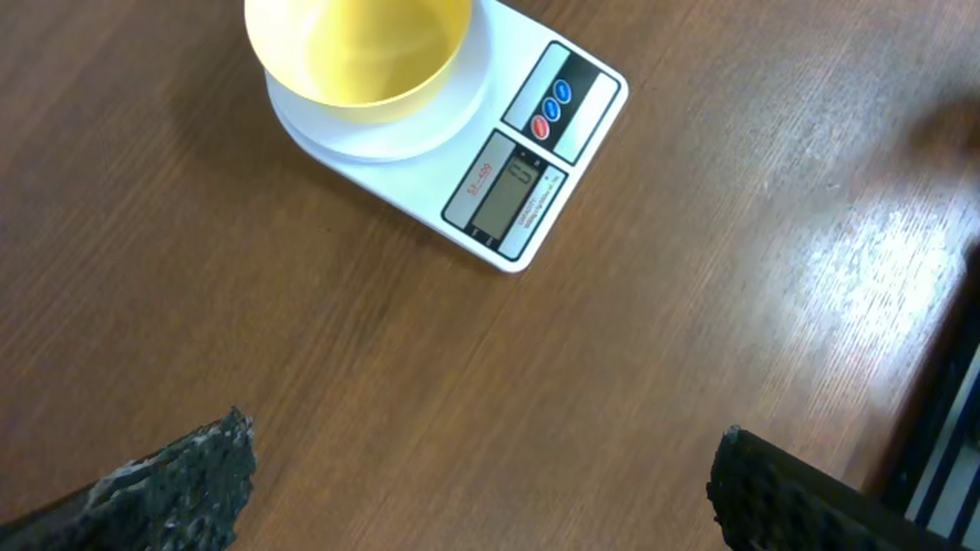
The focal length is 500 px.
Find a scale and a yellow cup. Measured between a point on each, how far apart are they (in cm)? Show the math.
Scale: pixel (478, 163), depth ≈ 31.0 cm
Yellow cup: pixel (359, 54), depth ≈ 30.1 cm
Difference across the image ≈ 9.7 cm
Depth difference = 31.0 − 30.1 = 0.9 cm
Distance = √(difference across the image² + depth difference²) = √(9.7² + 0.9²) = 9.7 cm
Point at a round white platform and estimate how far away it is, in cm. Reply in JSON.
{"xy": [395, 140], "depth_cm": 29.8}
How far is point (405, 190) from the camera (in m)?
0.31
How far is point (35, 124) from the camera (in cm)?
33.8
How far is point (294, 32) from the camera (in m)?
0.29
